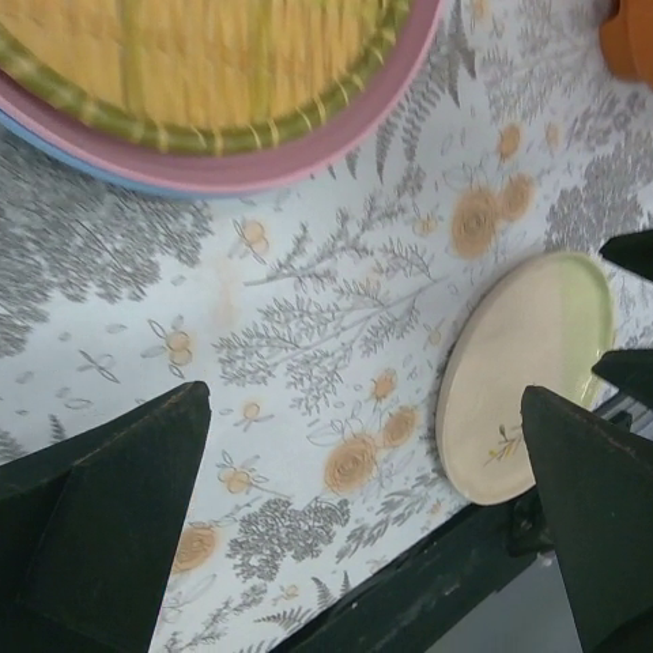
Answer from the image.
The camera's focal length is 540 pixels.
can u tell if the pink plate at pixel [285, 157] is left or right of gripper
Confirmed: left.
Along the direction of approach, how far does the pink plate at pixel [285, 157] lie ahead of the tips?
Close to 108 mm.
